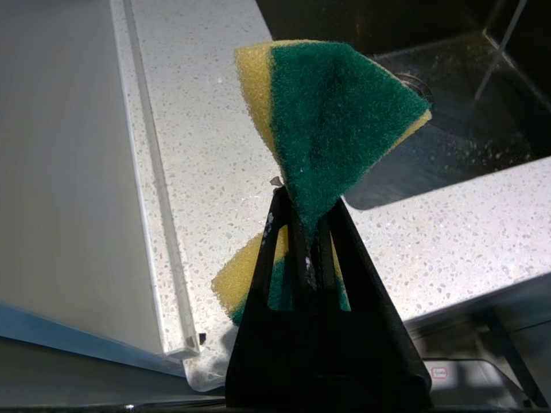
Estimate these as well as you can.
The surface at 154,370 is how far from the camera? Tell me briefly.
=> Somewhere near 10 inches.
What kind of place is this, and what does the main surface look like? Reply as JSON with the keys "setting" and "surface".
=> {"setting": "a counter beside a sink", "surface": "pale, speckled countertop"}
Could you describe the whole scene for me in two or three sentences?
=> The view looks down at a pale, speckled countertop with a dark sink set into it at the upper right. In the middle, a black gripper squeezes a green and yellow scouring sponge so that it fans out on either side of the jaws. A plain grey surface lies to the left, beyond the counter's raised edge.
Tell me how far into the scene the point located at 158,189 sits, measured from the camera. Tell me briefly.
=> Roughly 14 inches.
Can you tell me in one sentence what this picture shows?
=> A black gripper is pinching a green and yellow sponge above a speckled counter next to a dark sink.
